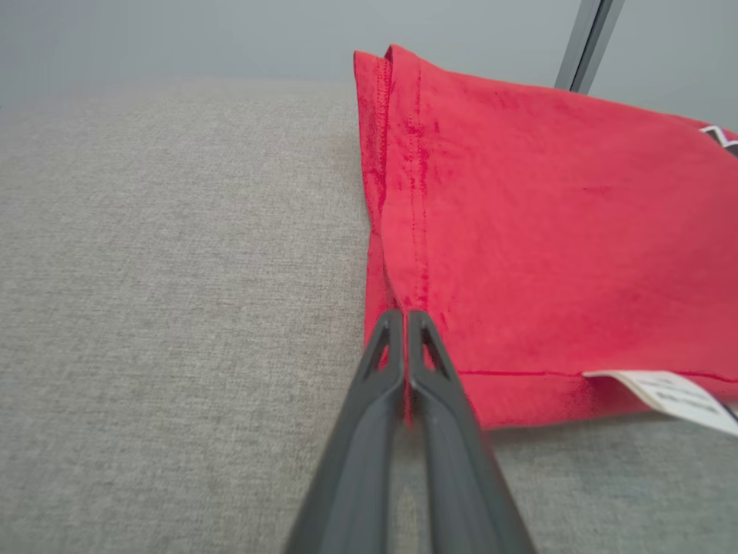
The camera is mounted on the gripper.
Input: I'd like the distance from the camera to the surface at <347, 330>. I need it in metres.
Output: 0.145 m
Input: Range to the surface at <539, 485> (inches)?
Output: 4.2 in
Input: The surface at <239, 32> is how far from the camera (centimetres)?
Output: 58.0 cm
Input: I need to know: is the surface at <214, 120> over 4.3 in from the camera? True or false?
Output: true
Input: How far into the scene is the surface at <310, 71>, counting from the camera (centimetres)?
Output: 60.8 cm
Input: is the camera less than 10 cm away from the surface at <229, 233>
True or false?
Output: false
